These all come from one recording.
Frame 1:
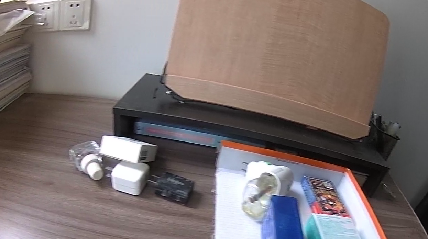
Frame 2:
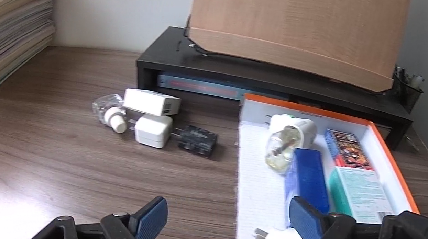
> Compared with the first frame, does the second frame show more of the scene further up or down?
Down
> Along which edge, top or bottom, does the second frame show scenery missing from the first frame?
Bottom
